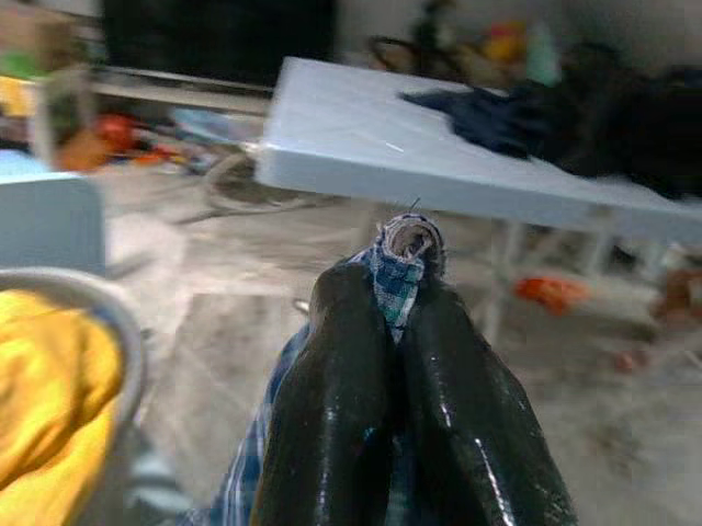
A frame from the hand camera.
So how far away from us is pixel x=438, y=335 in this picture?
6.8cm

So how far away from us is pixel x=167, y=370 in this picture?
103.4cm

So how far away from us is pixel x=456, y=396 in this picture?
6.1cm

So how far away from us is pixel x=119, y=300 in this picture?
44.5cm

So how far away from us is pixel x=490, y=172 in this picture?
50.2cm

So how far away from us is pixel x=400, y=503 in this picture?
6.8cm

